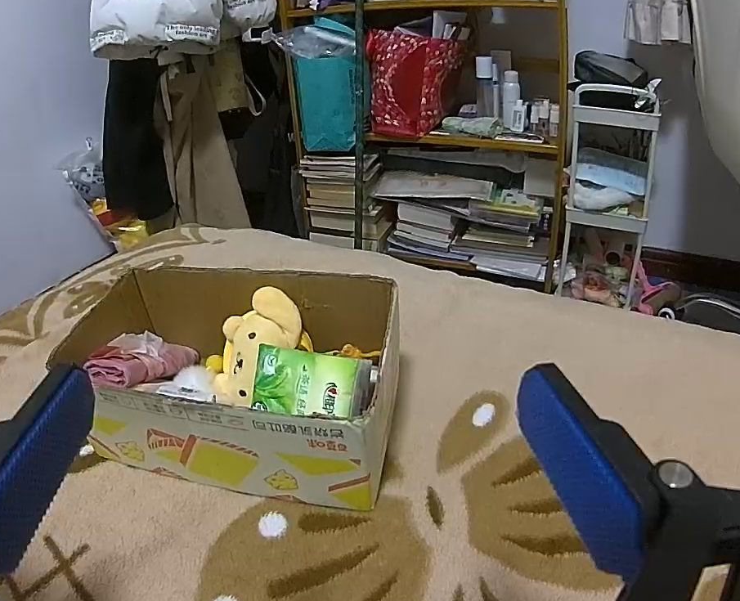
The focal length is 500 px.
| estimated depth of the point at (243, 464) | 13 inches |
| the point at (707, 259) distance from the point at (428, 588) | 54 inches |
| d(the point at (586, 151), the point at (243, 464)) | 43 inches |
